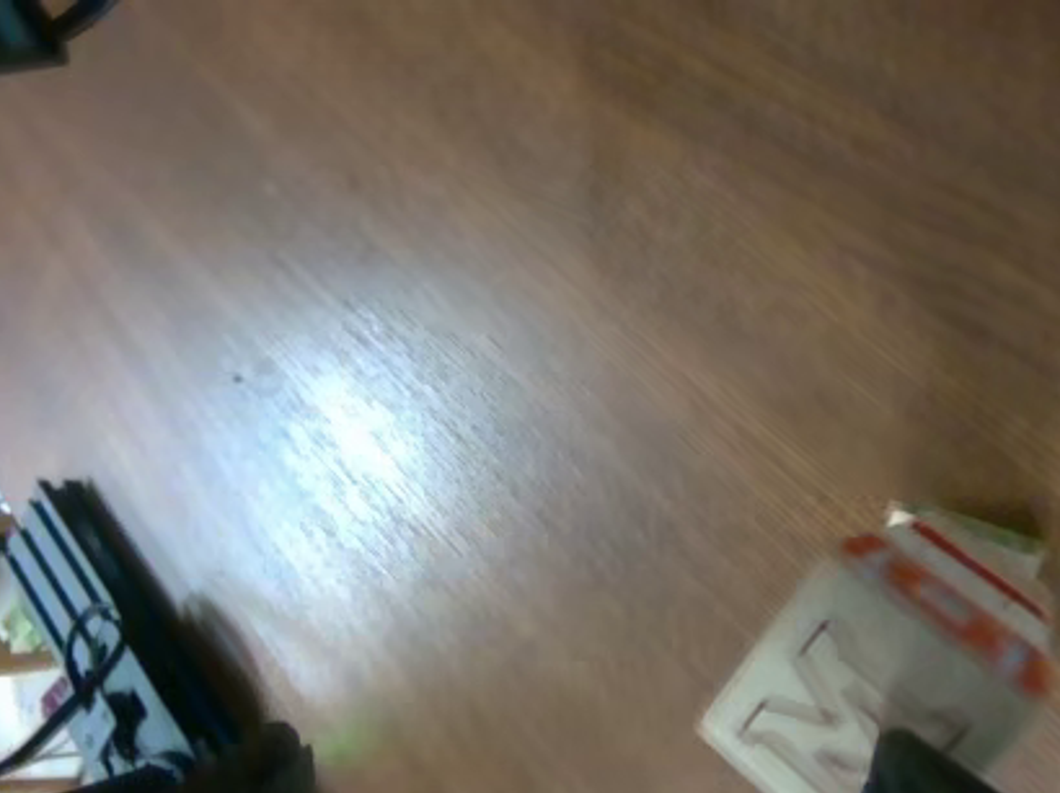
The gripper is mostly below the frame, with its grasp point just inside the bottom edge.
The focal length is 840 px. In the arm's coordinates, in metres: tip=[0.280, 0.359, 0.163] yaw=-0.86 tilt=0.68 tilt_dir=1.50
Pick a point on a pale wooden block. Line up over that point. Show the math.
Pale wooden block: pixel (875, 696)
Spot straight below the gripper: (875, 600)
Gap right in the picture ≈ 0.026 m
Gap up in the picture ≈ 0.006 m, after correcting for the viewing angle (in raw pixels, the point is below the landing spot)
Picture right, in the arm's axes = (cos(yaw), sin(yaw)) = (cos(-0.86), sin(-0.86)) = (0.652, -0.758)
Picture up, in the arm's axes = (-sin(yaw), cos(yaw)) = (0.758, 0.652)
Move = gap right × picture right + gap up × picture up = 0.026 × (0.652, -0.758) + 0.006 × (0.758, 0.652) = (0.021, -0.016) m
New position = tip + move = (0.280, 0.359) + (0.021, -0.016) = (0.301, 0.343) m
Distance to move = √(0.021² + (-0.016)²) = 0.026 m
Lined up already (within 0.02 m)? 0.026 ≥ 0.02, so no
